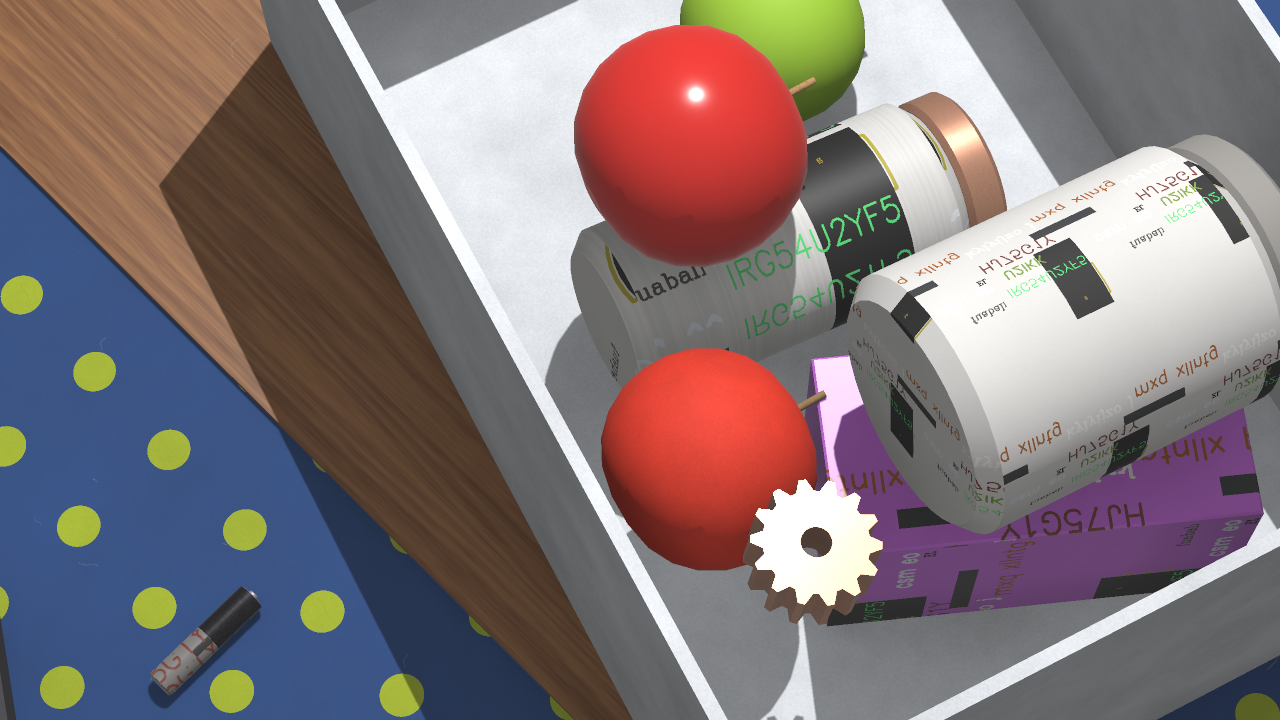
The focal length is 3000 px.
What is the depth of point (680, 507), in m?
0.954
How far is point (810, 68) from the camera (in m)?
1.061
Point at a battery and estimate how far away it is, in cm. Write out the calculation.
Position in the image: (205, 640)
Edge pixels: (158, 685), (254, 593)
Size in pixels = sqrt((254 - 158)**2 + (685 - 593)**2) = 133 px
Actual size ~ 4.5 cm
Depth = focal length * actual size / size in pixels = 3000 * 4.5 / 133 = 101.5 cm
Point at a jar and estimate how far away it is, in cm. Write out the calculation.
Position in the image: (1074, 331)
Edge pixels: (1027, 202), (1145, 455)
Size in pixels = sqrt((1145 - 1027)**2 + (455 - 202)**2) = 279 px
Actual size ~ 8.6 cm
Depth = focal length * actual size / size in pixels = 3000 * 8.6 / 279 = 92.5 cm
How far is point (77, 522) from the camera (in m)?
1.063
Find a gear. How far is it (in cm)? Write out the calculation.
Position in the image: (819, 531)
Edge pixels: (753, 522), (871, 581)
Size in pixels = sqrt((871 - 753)**2 + (581 - 522)**2) = 132 px
Actual size ~ 4.1 cm
Depth = focal length * actual size / size in pixels = 3000 * 4.1 / 132 = 93.2 cm
